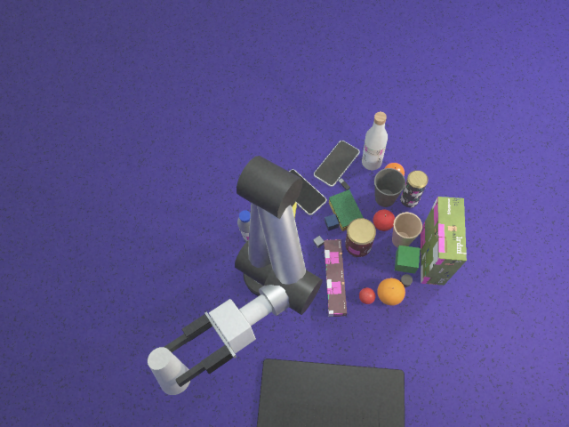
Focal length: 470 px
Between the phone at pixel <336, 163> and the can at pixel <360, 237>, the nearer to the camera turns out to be the can.
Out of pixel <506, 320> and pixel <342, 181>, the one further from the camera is pixel <342, 181>.
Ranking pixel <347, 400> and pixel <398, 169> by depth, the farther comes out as pixel <398, 169>.
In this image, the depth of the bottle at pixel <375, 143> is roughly 1.28 m.
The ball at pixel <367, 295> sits 1.22 m from the camera.
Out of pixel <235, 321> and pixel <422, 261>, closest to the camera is pixel <235, 321>.
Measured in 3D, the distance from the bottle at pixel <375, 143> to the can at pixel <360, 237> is 0.27 m.
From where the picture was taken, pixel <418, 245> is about 1.31 m away.
